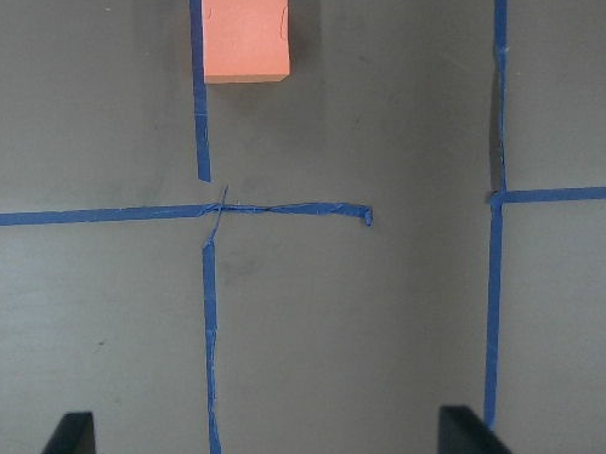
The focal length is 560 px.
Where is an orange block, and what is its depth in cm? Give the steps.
Position in the image: (244, 13)
Opposite edges: (202, 32), (286, 30)
Size in the image = sqrt((286 - 202)^2 + (32 - 30)^2) = 84 px
True size ≈ 5.8 cm
Depth = focal length * true size / size in the image = 560 * 5.8 / 84 = 38.7 cm
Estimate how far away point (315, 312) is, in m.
0.477
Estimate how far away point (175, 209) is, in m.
0.464
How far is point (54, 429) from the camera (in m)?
0.490
